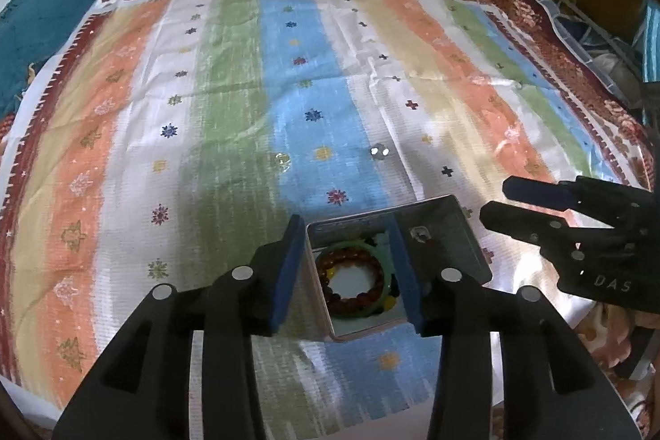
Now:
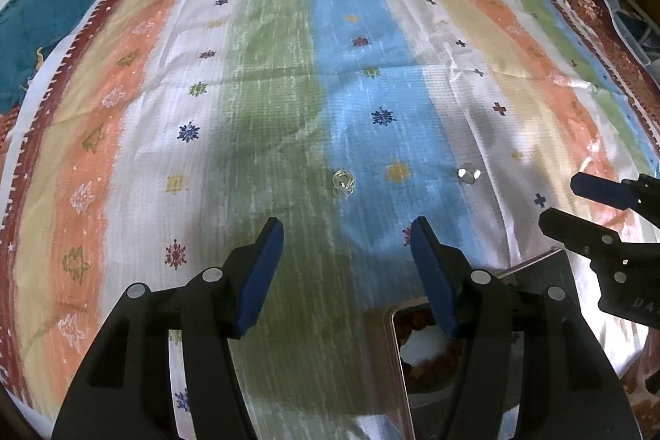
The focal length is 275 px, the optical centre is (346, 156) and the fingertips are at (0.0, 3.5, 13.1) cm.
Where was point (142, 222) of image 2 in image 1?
[133, 196]
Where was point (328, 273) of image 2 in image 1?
[271, 222]
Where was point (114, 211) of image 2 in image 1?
[109, 191]
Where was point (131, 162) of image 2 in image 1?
[123, 154]
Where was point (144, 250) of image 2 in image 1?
[133, 216]
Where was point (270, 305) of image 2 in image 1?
[228, 246]
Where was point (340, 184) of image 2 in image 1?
[280, 162]
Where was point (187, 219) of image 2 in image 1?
[169, 188]
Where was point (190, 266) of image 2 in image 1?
[171, 221]
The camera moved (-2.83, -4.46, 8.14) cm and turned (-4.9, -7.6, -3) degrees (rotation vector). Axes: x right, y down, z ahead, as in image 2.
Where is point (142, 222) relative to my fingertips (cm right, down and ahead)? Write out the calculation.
Same point in image 1: (133, 196)
Lens distortion: too large to triangulate
Depth by eye: about 17.9 cm
Right of the camera: about -17.1 cm
Down from the camera: about 5.6 cm
From the fingertips = (right, down, depth) - fingertips = (-17.1, 5.6, 17.9) - (0.0, 3.5, 13.1) = (-17.1, 2.1, 4.8) cm
Between the fingers? no
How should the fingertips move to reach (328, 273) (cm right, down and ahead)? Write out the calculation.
Same point in image 1: (271, 222)
Lens distortion: small
Without the rotation = (271, 222) rotated by (4.9, 7.6, 3) degrees = (307, 193)
Disparity in y = 193 - 273 = -80 px
Pixels from centre = 193 - 156 = 37 px
Depth = (focal length * move down - pixels from centre * move ahead) / disparity = (275 * (-4.46) - 37 * 8.14) / (-80) = (-1226.5 - 301.18) / (-80) = -1527.68 / (-80) = 19.1 cm
Right of the camera: about -1.3 cm
Down from the camera: about 8.7 cm
From the fingertips = (right, down, depth) - fingertips = (-1.3, 8.7, 19.1) - (0.0, 3.5, 13.1) = (-1.3, 5.2, 6.0) cm
Between the fingers? no
